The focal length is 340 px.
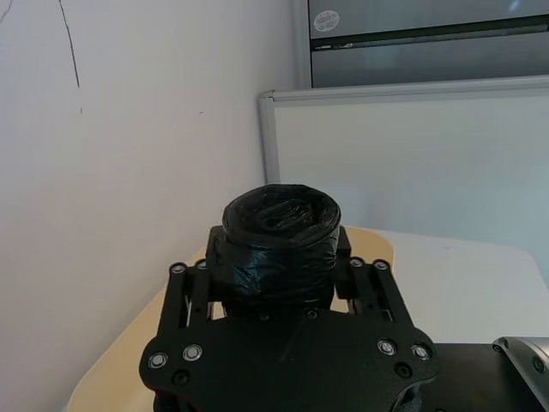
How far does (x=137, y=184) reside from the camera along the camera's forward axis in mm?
437

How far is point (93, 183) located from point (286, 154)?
478 mm

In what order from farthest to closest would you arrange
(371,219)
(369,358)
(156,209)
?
(371,219), (156,209), (369,358)

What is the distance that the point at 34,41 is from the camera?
0.291 metres

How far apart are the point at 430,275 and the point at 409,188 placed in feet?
0.712

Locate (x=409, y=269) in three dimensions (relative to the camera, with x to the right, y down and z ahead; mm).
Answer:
(248, 113, 612)

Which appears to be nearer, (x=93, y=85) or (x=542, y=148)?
(x=93, y=85)

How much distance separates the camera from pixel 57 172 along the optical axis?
329 millimetres

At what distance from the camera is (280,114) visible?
0.743m

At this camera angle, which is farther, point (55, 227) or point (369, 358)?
point (55, 227)

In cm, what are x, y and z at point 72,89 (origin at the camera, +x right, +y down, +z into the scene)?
(-19.9, -11.7, 33.1)

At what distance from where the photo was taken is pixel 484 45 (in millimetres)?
871

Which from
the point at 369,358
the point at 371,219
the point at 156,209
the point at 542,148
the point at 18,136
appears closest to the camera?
the point at 369,358

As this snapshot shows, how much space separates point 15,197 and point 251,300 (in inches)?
10.49

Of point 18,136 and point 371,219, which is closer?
point 18,136

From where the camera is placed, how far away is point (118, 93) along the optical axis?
0.386m

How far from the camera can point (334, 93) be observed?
2.255 feet

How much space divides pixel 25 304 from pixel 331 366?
31.8cm

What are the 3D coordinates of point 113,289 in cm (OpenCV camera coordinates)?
(-19.8, 10.2, 41.5)

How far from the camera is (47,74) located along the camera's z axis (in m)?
0.306

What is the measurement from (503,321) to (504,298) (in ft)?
0.180

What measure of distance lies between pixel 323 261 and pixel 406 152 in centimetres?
63.3

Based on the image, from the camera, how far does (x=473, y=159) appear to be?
675mm
